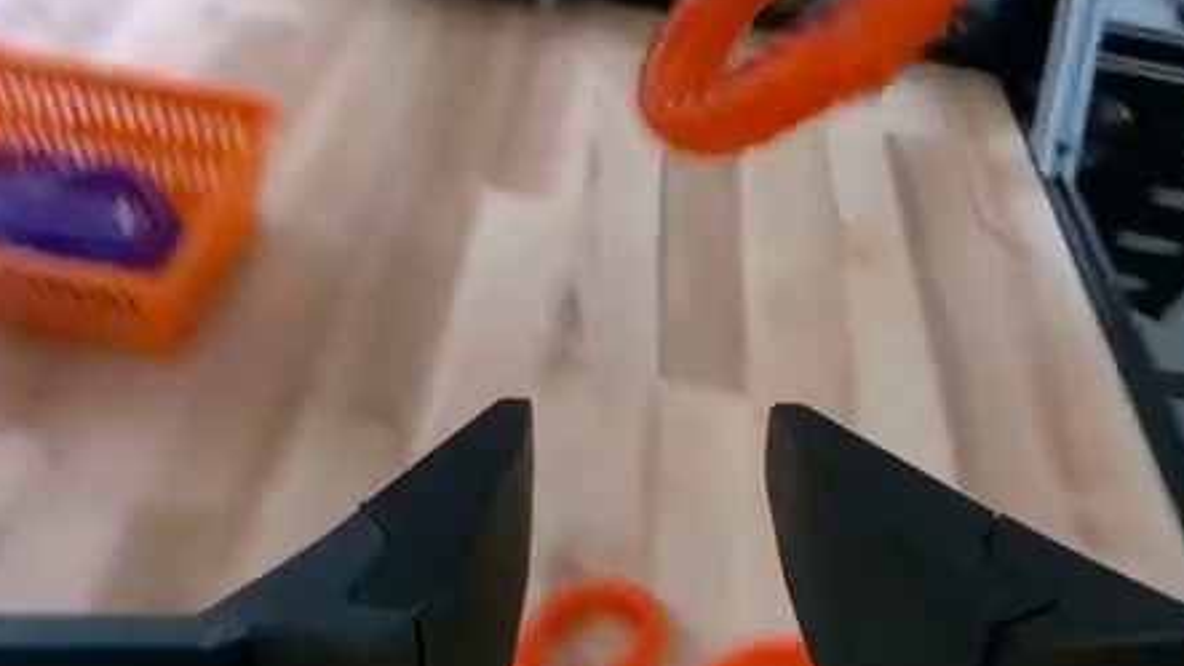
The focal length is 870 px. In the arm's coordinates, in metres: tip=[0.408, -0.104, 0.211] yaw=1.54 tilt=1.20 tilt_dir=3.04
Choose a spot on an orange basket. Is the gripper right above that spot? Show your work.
Orange basket: at (25, 209)
Spot straight below the gripper: below the image
Error right in the image ≈ -0.204 m
Error up in the image ≈ 0.199 m
Image right, in the arm's axes = (cos(yaw), sin(yaw)) = (cos(1.54), sin(1.54)) = (0.031, 1.000)
Image up, in the arm's axes = (-sin(yaw), cos(yaw)) = (-1.000, 0.031)
Move = error right * image right + error up * image up = -0.204 * (0.031, 1.000) + 0.199 * (-1.000, 0.031) = (-0.205, -0.198) m
Target = tip + move = (0.408, -0.104) + (-0.205, -0.198) = (0.203, -0.302) m
Length of the move = sqrt((-0.205)^2 + (-0.198)^2) = 0.285 m
Lined up (within 0.02 m)? 0.285 >= 0.02, so no
